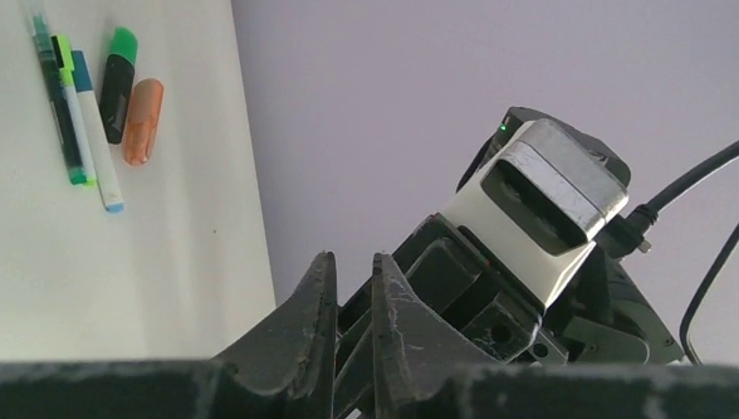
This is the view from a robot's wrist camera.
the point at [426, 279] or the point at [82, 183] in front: the point at [426, 279]
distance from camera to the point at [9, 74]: 32.8 cm
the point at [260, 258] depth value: 72.5 cm
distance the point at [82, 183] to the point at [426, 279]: 28.2 cm
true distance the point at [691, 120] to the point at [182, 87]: 68.3 cm
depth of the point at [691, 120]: 76.3 cm
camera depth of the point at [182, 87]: 58.3 cm
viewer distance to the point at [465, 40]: 81.4 cm
